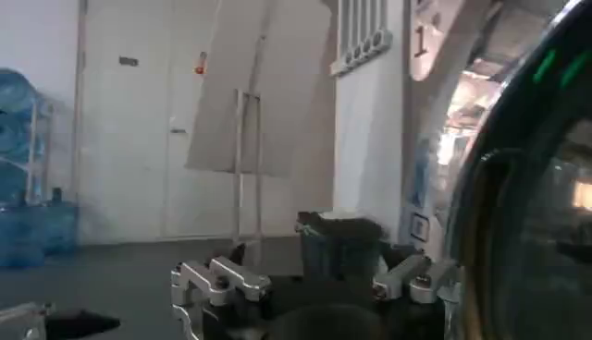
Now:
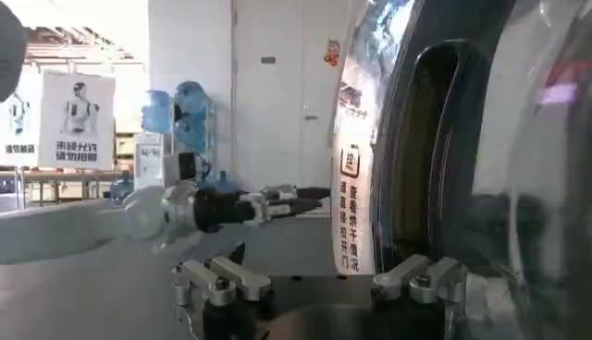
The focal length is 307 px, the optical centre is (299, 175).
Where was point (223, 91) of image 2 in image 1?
[67, 91]
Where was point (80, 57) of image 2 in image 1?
out of view
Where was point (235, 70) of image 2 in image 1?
[83, 66]
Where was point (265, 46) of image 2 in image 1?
[125, 46]
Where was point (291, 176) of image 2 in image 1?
[154, 196]
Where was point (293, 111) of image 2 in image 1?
[157, 122]
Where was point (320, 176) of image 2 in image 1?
[186, 194]
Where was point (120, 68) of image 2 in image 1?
out of view
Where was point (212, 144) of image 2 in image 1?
[41, 153]
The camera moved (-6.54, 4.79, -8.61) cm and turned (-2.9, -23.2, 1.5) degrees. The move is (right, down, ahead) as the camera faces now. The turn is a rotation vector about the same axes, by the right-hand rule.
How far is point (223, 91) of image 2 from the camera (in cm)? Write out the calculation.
Same point in image 1: (67, 91)
Lens distortion: small
Without the rotation = (67, 91) rotated by (2.9, 23.2, -1.5) degrees = (220, 94)
Shift in x = 220 - 223 = -3 px, too small to triangulate
Depth ~ 381.9 cm
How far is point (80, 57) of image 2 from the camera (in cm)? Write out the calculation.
Same point in image 1: out of view, so can't triangulate
Depth ~ 432.2 cm
